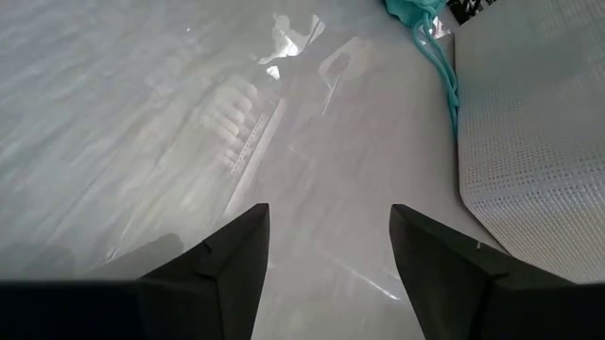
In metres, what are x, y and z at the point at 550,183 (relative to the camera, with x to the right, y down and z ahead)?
(0.213, 0.011, 0.262)

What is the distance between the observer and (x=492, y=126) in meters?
0.331

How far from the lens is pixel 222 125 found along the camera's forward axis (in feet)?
0.529

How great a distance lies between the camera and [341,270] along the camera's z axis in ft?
0.623

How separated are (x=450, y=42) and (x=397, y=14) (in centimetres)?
15.6

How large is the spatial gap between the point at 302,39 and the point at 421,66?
0.192 metres

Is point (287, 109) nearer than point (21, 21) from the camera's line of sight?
No

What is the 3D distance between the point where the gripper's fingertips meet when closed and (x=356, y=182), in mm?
117

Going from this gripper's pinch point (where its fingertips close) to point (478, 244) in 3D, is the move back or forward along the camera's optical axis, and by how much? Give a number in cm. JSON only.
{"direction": "back", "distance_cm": 3.5}

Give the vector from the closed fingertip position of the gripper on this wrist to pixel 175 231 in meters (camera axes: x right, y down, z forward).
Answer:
(-0.065, 0.007, 0.022)

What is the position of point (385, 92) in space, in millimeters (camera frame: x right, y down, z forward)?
(76, -74, 285)

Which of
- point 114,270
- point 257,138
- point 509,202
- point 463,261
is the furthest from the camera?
point 509,202

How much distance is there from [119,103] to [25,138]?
3.5cm

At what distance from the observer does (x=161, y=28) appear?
0.152m

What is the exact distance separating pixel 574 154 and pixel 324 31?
0.234m

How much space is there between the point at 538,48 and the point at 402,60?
149mm

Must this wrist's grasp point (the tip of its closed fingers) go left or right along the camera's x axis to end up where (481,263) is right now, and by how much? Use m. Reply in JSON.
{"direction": "right", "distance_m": 0.027}

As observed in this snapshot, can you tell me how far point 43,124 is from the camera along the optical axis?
111 millimetres

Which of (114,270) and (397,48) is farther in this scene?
(397,48)

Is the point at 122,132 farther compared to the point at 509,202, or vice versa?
the point at 509,202

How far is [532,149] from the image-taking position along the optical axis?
287mm

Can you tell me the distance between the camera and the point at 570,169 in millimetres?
254

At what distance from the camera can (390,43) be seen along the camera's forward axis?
31.9 cm

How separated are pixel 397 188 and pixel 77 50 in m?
0.225

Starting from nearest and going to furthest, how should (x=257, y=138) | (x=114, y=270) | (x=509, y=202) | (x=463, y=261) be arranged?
(x=463, y=261) → (x=114, y=270) → (x=257, y=138) → (x=509, y=202)

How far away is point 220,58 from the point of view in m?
0.171

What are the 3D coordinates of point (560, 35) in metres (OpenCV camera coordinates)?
(0.267, -0.141, 0.316)
